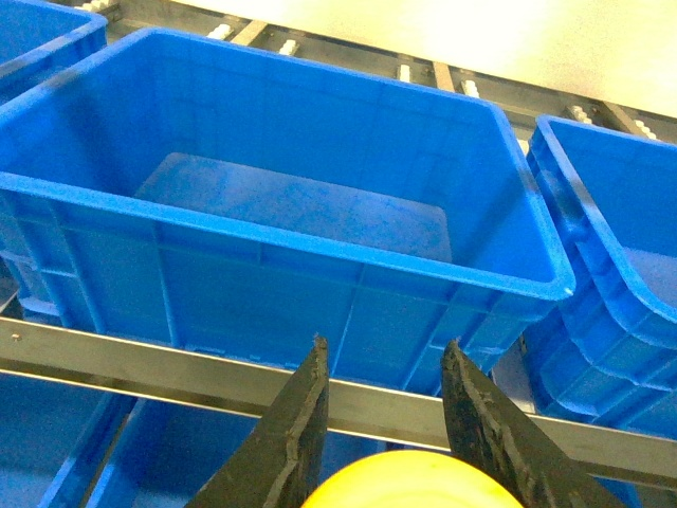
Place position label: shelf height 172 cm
1. Measure how far the point at (400, 481) and the blue box at (316, 259) are from each other.
21.1 centimeters
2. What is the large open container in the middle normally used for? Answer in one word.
Storage
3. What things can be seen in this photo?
There are several blue plastic bins, a metal rack with rails and rollers, two black gripper fingers, and a rounded yellow-orange object at the bottom.
4. is the surface at (467, 337) closer than 10 centimeters to the camera
no
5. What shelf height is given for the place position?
The shelf height given is 172 cm.
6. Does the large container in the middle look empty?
Yes, it looks empty.
7. Work out how far the blue box at (316, 259) is from the camera's viewpoint.
27.2 centimeters
